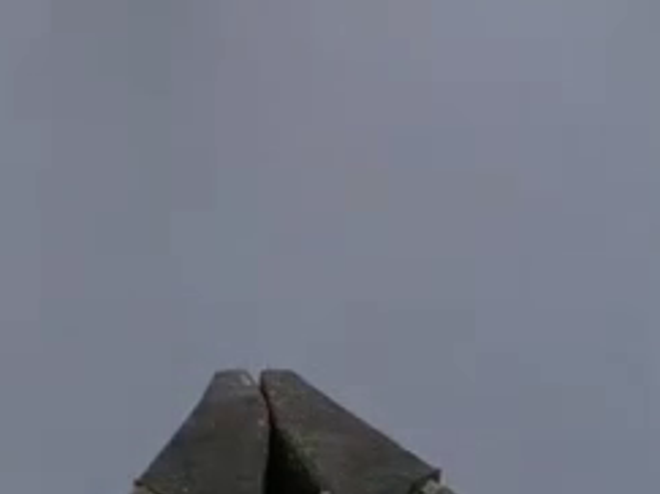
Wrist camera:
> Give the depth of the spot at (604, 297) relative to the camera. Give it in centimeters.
26.7
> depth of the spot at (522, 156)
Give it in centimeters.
30.5
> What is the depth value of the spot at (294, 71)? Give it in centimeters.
33.5
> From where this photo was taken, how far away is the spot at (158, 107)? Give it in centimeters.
32.1
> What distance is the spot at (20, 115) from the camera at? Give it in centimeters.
31.6
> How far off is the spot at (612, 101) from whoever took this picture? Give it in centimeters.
32.5
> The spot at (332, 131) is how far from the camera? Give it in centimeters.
31.2
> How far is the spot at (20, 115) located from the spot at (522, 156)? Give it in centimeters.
17.8
